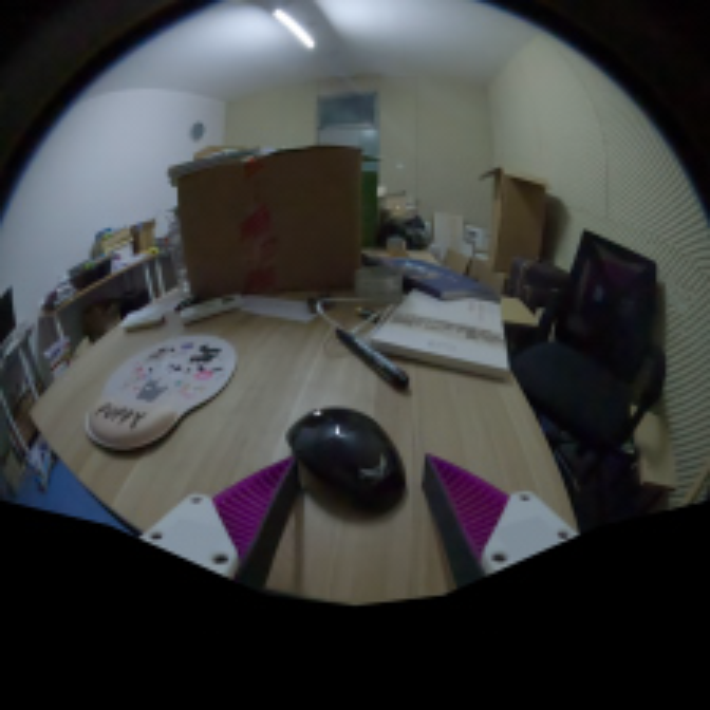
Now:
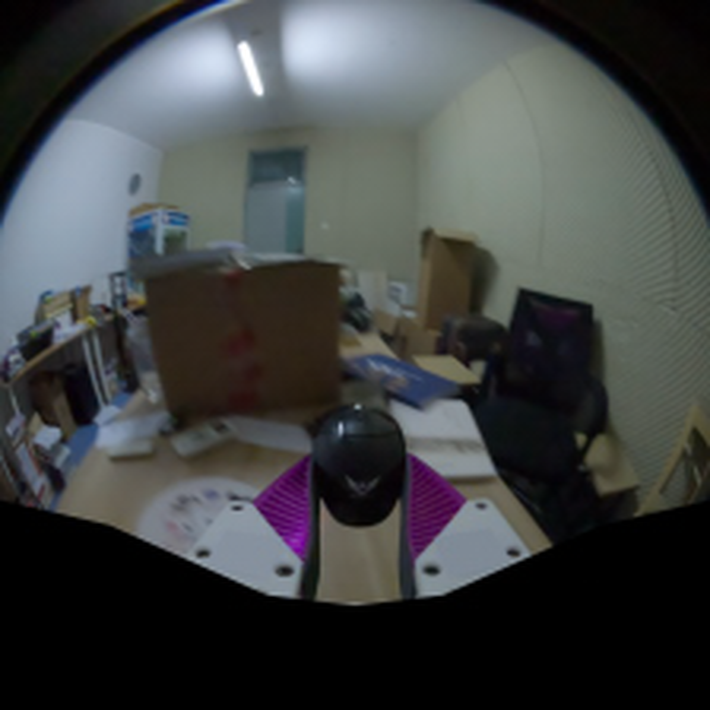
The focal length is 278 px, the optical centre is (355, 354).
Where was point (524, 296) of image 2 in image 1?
[588, 237]
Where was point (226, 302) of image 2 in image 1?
[247, 185]
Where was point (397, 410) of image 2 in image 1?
[415, 297]
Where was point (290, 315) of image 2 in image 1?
[306, 193]
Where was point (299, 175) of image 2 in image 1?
[372, 119]
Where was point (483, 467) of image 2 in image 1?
[496, 360]
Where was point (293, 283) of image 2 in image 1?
[309, 164]
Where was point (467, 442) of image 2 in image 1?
[483, 331]
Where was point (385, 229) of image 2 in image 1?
[461, 174]
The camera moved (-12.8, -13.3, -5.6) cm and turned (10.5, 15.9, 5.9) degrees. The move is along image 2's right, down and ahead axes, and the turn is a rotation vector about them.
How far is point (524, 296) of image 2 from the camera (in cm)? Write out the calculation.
In image 1: (588, 237)
Lens distortion: too large to triangulate
Estimated depth ≈ 118.4 cm
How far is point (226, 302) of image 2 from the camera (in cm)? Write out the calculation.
In image 1: (247, 185)
Lens distortion: too large to triangulate
Estimated depth ≈ 48.0 cm
